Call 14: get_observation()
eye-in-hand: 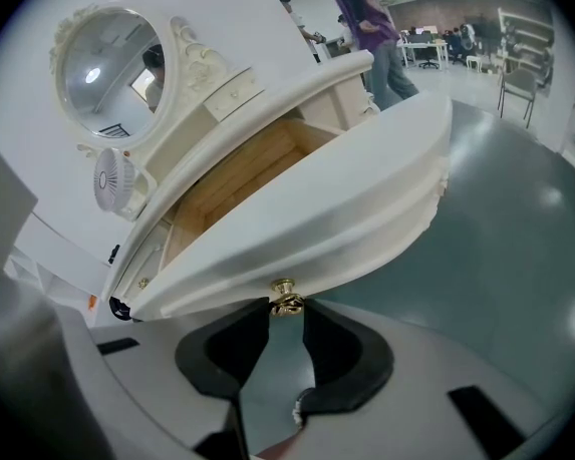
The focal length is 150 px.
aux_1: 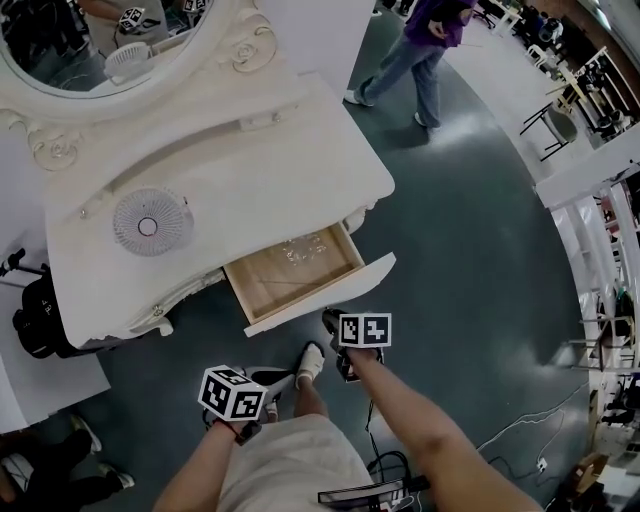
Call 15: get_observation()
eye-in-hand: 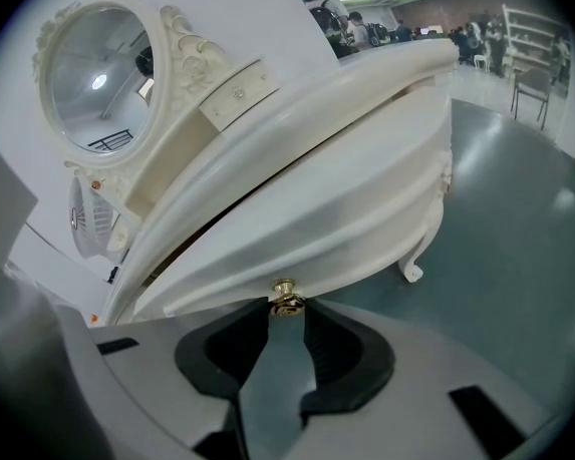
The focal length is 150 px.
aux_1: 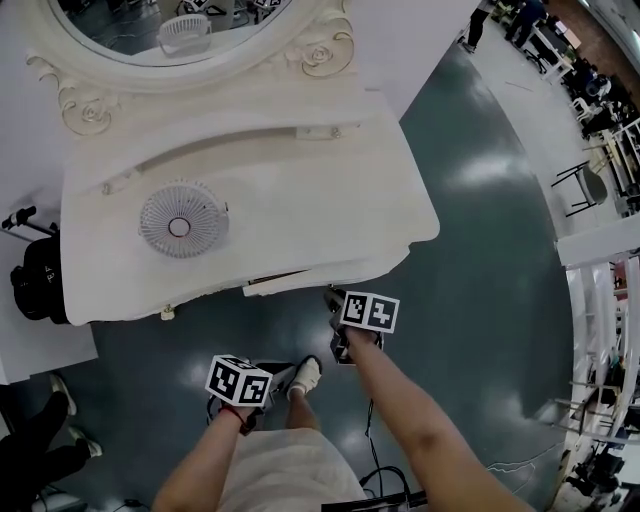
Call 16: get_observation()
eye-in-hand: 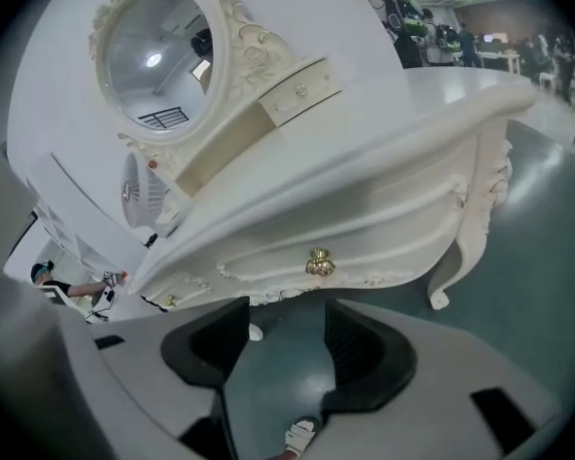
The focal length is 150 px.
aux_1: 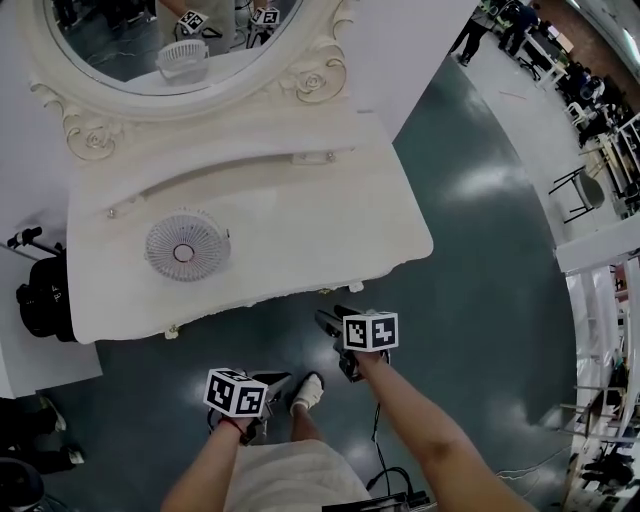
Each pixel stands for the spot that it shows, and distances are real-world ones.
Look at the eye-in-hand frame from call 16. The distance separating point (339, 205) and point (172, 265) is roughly 25.3 cm.
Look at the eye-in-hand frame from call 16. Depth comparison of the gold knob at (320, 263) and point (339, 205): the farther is the gold knob at (320, 263).
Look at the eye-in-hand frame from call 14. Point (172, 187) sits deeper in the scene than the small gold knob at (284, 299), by 9.4 cm.
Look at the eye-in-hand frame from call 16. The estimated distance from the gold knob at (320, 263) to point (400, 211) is 8.6 cm.
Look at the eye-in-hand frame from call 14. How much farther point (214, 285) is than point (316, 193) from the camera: 2.8 cm.
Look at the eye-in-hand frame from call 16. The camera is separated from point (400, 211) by 10.2 cm.
